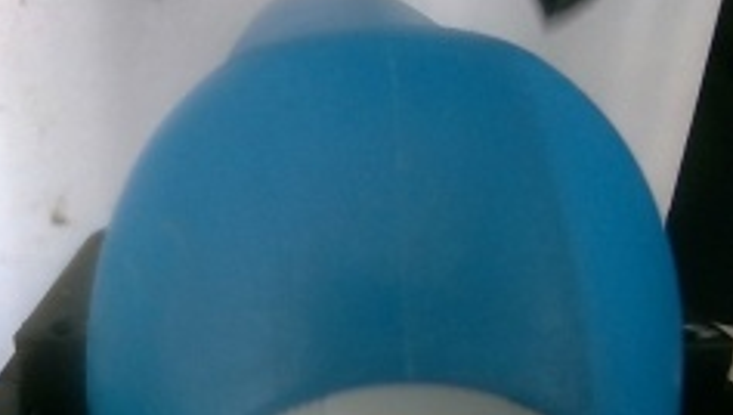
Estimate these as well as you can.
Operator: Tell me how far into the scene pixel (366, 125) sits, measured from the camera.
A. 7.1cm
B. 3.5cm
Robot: A
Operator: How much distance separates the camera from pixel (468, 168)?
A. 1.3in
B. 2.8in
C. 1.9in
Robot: B
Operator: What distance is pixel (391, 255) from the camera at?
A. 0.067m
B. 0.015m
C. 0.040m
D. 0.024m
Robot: A
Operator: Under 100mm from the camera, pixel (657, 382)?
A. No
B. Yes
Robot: B
